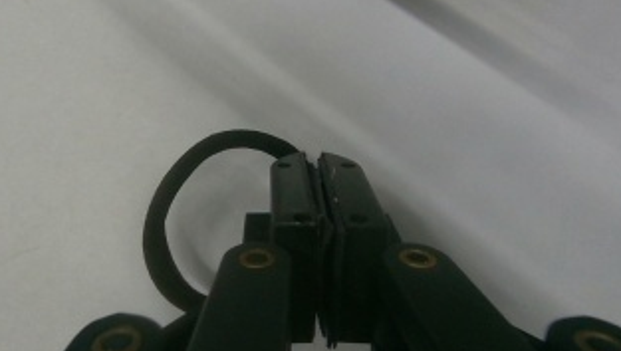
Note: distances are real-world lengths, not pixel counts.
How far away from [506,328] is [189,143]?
105 mm

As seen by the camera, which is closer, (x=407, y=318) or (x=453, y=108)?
(x=407, y=318)

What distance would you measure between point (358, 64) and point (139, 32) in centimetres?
7.8

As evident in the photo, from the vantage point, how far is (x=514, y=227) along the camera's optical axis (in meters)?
0.134

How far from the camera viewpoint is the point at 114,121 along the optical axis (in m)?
0.137

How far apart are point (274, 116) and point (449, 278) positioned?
86 millimetres

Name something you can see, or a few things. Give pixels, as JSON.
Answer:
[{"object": "black band", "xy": [165, 219]}]

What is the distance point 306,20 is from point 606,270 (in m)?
0.120

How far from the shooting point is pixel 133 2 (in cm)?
15.1

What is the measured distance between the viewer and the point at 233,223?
129 millimetres

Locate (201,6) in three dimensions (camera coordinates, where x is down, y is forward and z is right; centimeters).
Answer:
(-6.1, 15.2, -4.0)

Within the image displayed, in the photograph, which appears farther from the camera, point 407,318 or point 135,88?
point 135,88

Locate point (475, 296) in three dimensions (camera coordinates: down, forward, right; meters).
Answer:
(0.018, 0.066, 0.024)

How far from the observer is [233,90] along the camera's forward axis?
0.468 ft

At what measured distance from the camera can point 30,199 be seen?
12.8cm

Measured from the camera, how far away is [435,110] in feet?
0.473

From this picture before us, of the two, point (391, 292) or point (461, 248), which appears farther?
point (461, 248)

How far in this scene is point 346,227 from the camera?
0.256ft
